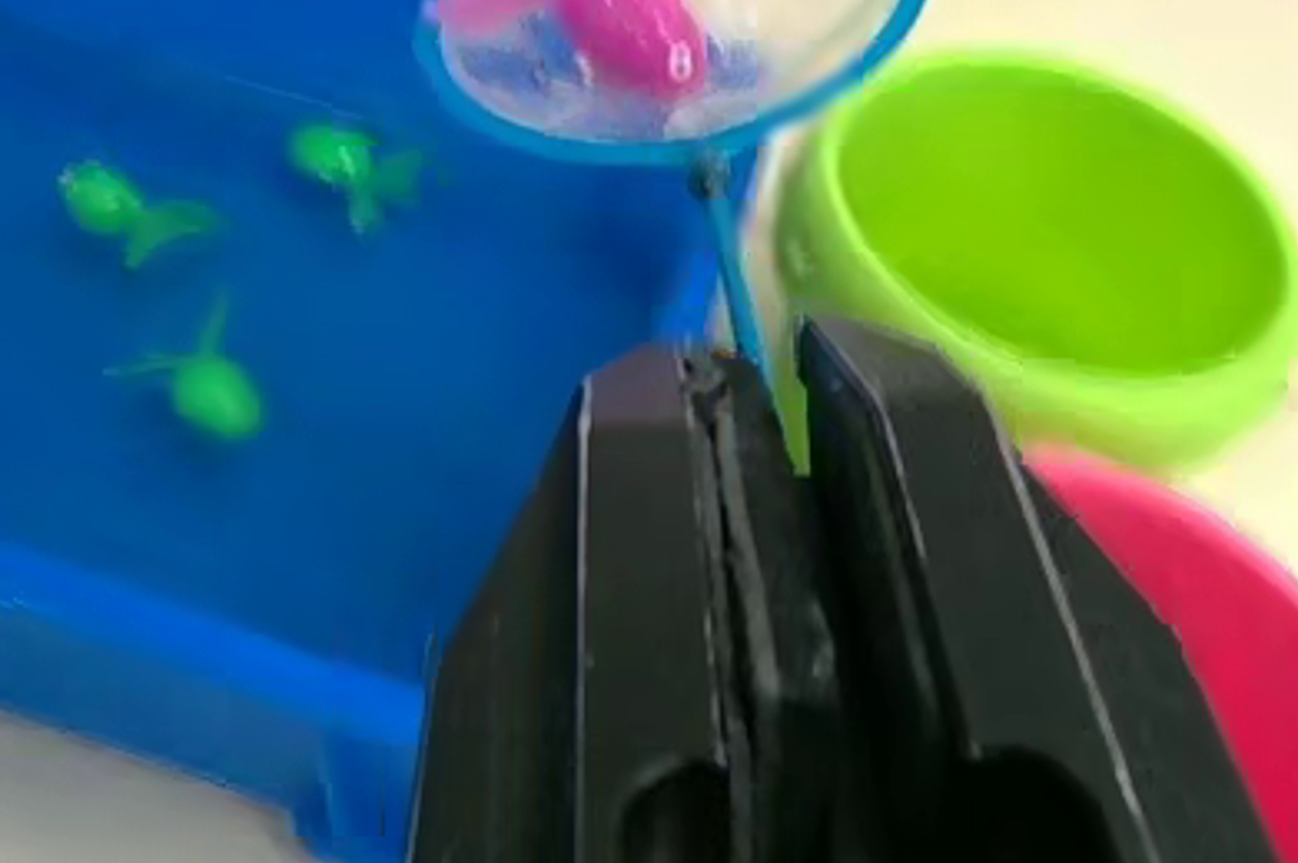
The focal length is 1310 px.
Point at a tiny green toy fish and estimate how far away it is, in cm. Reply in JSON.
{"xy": [330, 154], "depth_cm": 34.2}
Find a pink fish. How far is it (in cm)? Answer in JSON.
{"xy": [625, 14], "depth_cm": 20.2}
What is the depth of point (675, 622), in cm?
6.2
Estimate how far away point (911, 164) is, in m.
0.32
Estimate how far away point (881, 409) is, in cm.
7.3
